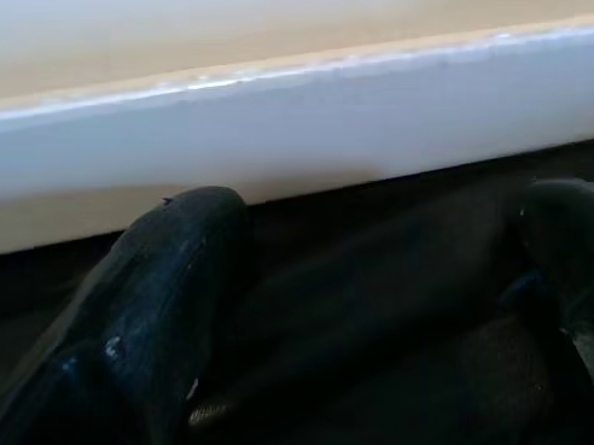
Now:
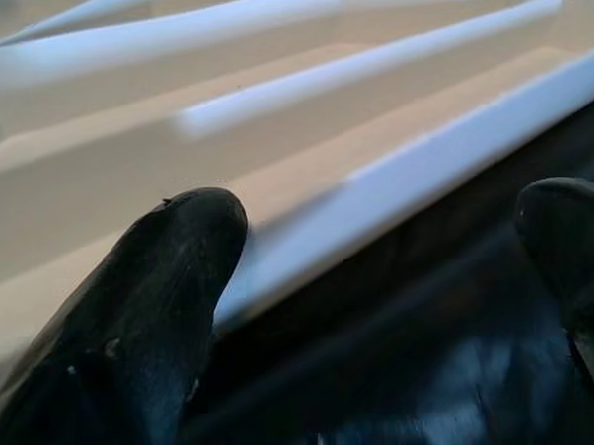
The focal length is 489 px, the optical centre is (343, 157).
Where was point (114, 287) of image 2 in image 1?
on the gripper
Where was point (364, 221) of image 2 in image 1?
moved
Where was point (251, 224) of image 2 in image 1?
moved
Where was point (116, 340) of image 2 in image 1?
on the gripper
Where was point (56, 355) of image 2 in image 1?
on the gripper
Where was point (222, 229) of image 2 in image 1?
on the gripper
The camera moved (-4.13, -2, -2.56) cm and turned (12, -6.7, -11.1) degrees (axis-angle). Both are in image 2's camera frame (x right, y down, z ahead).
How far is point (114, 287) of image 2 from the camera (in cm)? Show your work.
In image 1: it moves with the camera, so can't triangulate
Estimated depth ≈ 6.4 cm
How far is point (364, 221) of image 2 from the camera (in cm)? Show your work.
In image 1: it moved, so can't triangulate
Estimated depth ≈ 13.5 cm
